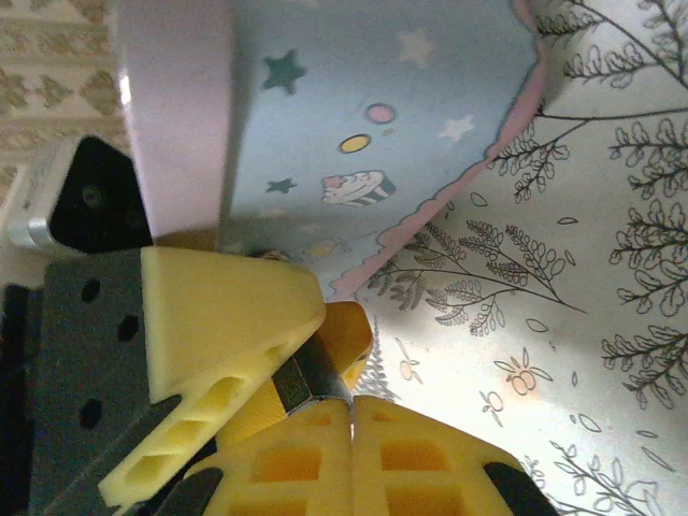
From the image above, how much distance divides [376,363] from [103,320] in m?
0.130

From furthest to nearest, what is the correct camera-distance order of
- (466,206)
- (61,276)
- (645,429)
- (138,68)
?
(466,206) → (61,276) → (645,429) → (138,68)

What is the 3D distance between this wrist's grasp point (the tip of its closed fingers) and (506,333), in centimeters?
4.9

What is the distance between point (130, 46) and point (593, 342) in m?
0.100

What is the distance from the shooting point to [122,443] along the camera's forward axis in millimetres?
78

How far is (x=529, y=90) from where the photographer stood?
0.081 m

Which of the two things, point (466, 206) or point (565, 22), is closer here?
point (565, 22)

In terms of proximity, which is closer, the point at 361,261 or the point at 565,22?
the point at 565,22

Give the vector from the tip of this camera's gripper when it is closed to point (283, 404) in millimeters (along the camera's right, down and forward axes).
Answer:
(-16, -2, 3)

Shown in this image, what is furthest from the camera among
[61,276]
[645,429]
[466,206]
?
[466,206]

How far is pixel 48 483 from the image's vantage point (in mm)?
79

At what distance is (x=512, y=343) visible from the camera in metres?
0.111

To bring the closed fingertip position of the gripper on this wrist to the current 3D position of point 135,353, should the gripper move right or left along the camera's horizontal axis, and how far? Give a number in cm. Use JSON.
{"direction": "left", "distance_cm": 4.3}

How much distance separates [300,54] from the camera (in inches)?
2.62

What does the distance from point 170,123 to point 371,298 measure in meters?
0.137

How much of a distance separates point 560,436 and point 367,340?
5.4 centimetres

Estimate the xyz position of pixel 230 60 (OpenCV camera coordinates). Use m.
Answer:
(-0.018, -0.030, 0.063)

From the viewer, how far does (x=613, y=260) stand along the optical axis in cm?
8.2

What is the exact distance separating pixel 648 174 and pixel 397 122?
4.6 cm

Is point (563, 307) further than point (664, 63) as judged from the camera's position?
Yes

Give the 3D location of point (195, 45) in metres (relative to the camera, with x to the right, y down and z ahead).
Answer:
(-0.022, -0.031, 0.061)

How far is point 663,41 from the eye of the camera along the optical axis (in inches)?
2.74

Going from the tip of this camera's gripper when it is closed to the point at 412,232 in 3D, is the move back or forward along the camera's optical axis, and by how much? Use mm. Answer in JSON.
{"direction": "forward", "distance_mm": 29}

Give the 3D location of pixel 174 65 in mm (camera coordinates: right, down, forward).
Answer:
(-25, -28, 61)

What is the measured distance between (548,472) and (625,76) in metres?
0.092

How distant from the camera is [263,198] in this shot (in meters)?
0.093

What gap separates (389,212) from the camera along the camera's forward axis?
109mm
